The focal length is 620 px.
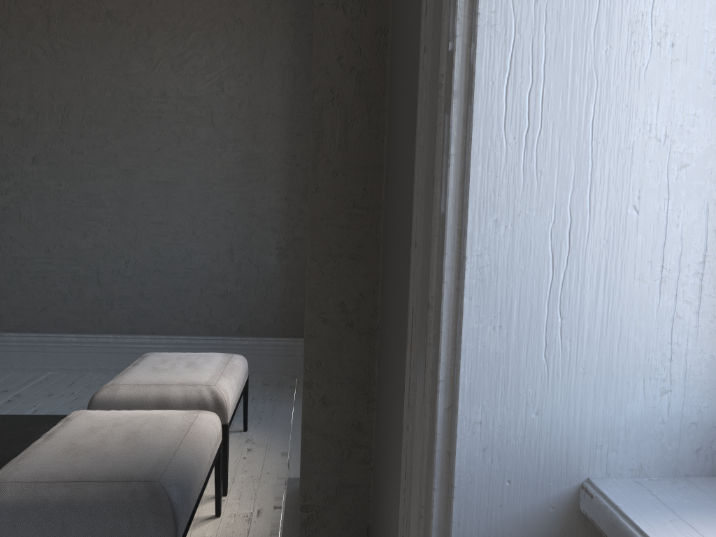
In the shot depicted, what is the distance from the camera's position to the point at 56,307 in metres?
4.48

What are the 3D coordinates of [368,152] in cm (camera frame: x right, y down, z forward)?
(-4, -30, 162)

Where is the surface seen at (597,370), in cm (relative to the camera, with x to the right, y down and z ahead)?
(26, 13, 77)

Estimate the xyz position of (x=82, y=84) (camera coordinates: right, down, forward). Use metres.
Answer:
(-2.13, -1.30, 4.37)

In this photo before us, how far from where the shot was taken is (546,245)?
29.4 inches

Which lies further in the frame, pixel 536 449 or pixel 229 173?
pixel 229 173

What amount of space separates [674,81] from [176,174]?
13.8ft

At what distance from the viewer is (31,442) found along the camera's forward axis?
2.41 metres

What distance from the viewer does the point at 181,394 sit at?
2.64 metres

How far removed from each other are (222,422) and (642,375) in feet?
7.14

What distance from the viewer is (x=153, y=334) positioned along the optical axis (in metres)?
4.57

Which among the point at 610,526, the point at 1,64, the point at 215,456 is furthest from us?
the point at 1,64

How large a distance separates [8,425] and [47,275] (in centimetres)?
214

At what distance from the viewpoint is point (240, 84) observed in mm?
4487

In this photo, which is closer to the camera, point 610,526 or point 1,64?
point 610,526

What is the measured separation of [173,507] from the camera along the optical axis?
1.67 m

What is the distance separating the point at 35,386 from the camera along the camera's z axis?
415 centimetres

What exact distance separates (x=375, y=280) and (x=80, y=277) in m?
3.57

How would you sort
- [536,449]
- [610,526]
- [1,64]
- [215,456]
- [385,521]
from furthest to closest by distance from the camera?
[1,64] > [215,456] > [385,521] > [536,449] > [610,526]

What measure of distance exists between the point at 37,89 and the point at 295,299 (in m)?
2.33

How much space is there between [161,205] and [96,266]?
2.11 ft

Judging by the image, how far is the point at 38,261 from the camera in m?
4.44

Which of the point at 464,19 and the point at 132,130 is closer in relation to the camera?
the point at 464,19
